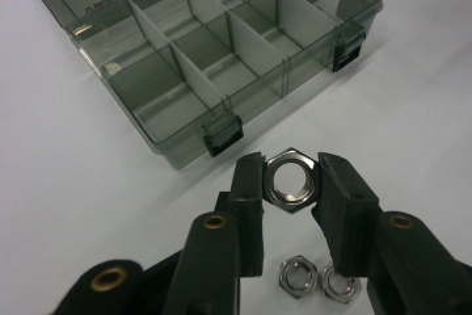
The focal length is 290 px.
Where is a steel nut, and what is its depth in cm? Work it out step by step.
Location: (295, 263)
Edges: (279, 277), (316, 277)
Apparent size = 316 - 279 = 37 px
Real size ≈ 2.0 cm
Distance = focal length * real size / apparent size = 290 * 2.0 / 37 = 15.7 cm
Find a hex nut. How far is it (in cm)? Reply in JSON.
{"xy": [345, 297], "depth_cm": 14.9}
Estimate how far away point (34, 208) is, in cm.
18.5
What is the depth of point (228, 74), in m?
0.229
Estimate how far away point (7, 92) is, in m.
0.226
